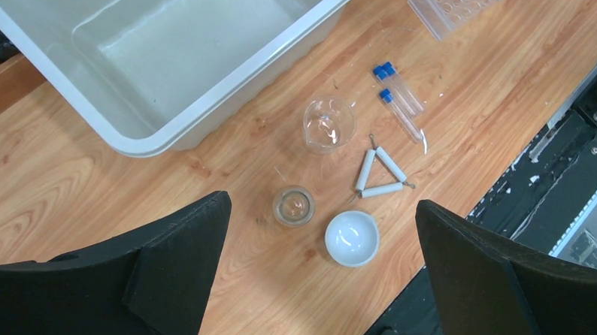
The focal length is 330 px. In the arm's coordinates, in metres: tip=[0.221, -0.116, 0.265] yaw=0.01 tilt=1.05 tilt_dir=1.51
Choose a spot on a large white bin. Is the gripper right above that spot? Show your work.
Large white bin: at (171, 45)
Where the gripper would land: (298, 210)
Error right in the picture ≈ -0.164 m
Error up in the picture ≈ 0.199 m
Picture right, in the arm's axes = (cos(yaw), sin(yaw)) = (cos(0.01), sin(0.01)) = (1.000, 0.010)
Picture up, in the arm's axes = (-sin(yaw), cos(yaw)) = (-0.010, 1.000)
Move = error right × picture right + error up × picture up = -0.164 × (1.000, 0.010) + 0.199 × (-0.010, 1.000) = (-0.166, 0.197) m
Target = tip + move = (0.221, -0.116) + (-0.166, 0.197) = (0.055, 0.081) m
Distance to move = √((-0.166)² + 0.197²) = 0.258 m
Lined up (within 0.02 m)? 0.258 ≥ 0.02, so no
